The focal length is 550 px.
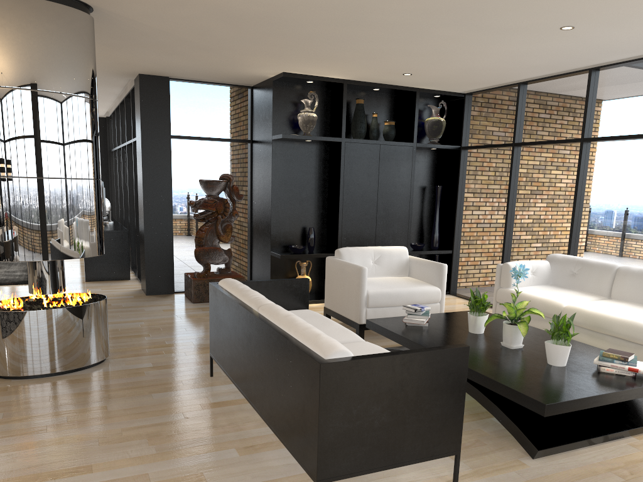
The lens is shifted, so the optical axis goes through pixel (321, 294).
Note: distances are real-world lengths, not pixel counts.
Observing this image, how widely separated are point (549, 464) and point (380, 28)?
11.3 feet

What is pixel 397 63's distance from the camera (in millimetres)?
5673

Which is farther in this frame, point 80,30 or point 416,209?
point 416,209

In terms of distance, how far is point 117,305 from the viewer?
21.8ft

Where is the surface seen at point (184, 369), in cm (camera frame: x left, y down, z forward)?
(111, 61, 448)

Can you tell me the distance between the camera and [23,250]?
3958 mm

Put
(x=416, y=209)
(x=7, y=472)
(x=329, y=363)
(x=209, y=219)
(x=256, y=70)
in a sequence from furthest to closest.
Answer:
(x=416, y=209), (x=209, y=219), (x=256, y=70), (x=7, y=472), (x=329, y=363)

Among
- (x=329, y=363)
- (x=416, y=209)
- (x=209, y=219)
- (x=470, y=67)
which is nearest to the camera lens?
(x=329, y=363)

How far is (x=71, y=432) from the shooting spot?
333cm

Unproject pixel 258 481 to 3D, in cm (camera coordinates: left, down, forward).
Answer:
(32, 96, 285)

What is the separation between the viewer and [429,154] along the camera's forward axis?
7.74 m

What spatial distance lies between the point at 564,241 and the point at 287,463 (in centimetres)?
446

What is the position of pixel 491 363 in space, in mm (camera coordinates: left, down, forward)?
(-1149, 467, 3749)

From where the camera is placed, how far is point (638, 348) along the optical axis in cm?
435

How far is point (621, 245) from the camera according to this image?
5.48 metres

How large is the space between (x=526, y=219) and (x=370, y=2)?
3.66m

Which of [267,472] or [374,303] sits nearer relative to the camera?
[267,472]

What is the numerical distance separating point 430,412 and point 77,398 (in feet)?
8.16

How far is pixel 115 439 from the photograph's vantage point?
3.25 m

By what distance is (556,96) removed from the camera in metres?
6.10

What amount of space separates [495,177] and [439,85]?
134 cm

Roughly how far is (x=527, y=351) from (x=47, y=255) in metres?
3.57
